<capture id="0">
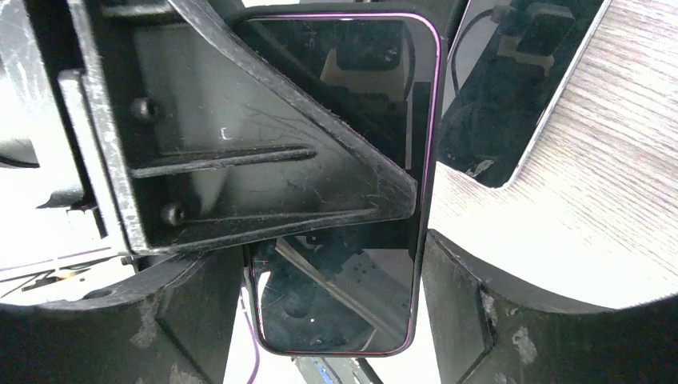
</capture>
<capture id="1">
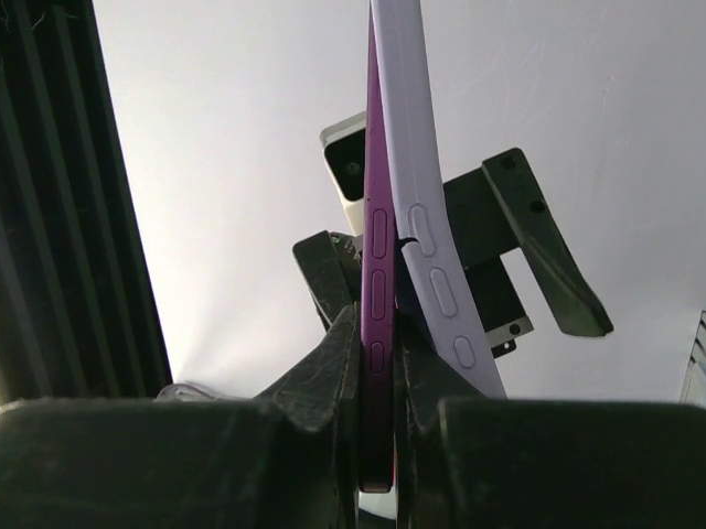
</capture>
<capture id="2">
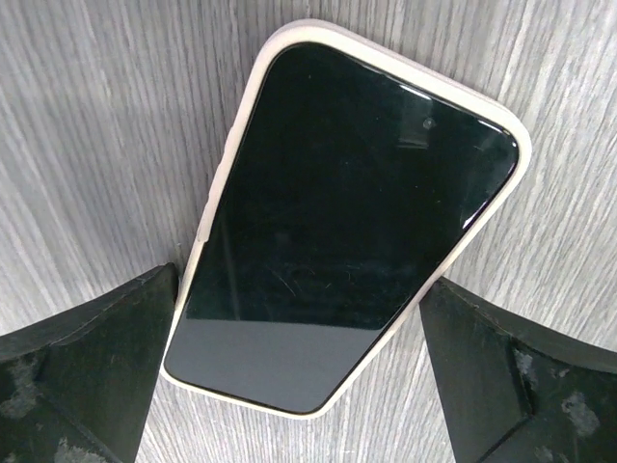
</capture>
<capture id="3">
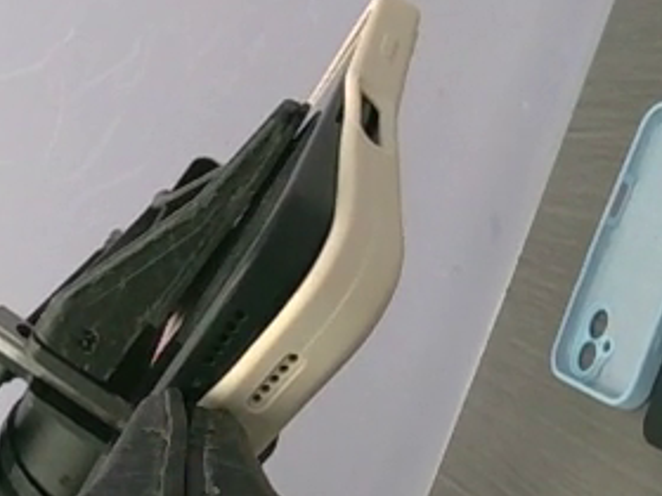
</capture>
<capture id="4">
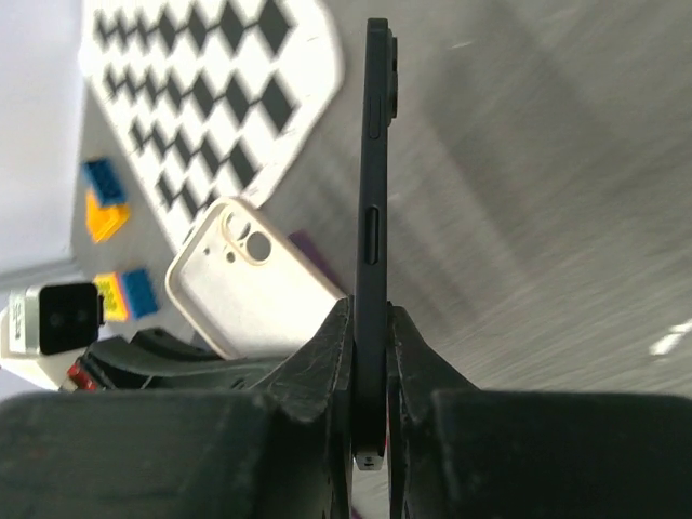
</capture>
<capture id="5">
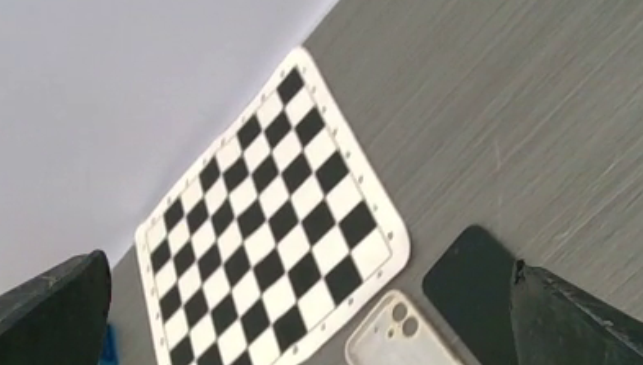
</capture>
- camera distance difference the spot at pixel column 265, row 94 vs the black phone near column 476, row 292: 11.8 inches
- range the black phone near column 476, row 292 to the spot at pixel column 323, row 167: 9.3 inches
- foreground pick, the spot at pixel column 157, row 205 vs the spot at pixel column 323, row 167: The spot at pixel column 323, row 167
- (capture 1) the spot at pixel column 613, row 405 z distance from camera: 1.3 inches
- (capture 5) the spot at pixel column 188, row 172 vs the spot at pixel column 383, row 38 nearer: The spot at pixel column 383, row 38
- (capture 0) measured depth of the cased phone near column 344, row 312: 6.0 inches
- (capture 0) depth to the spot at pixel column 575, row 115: 7.3 inches
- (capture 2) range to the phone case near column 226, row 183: 4.7 inches
